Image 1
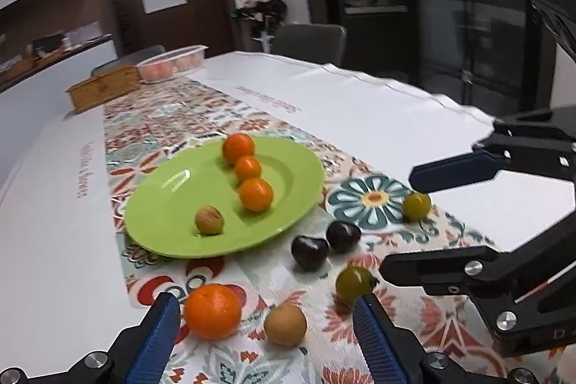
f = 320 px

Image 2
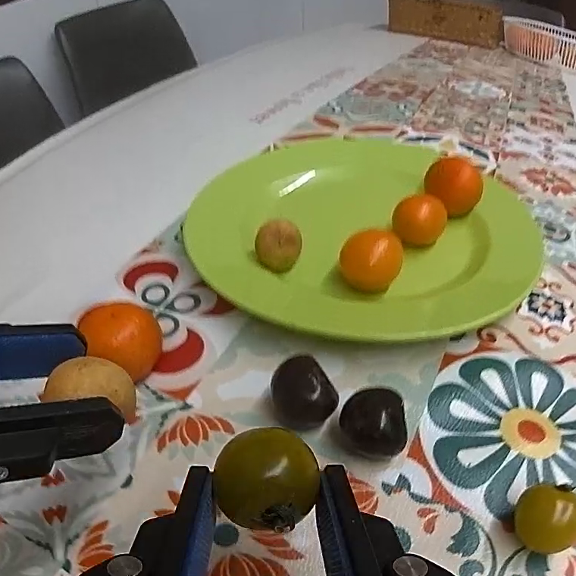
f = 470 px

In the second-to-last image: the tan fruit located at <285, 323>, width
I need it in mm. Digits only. 28
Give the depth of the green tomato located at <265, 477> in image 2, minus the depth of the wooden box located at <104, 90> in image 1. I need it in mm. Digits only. -832
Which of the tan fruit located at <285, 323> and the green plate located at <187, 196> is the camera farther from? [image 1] green plate
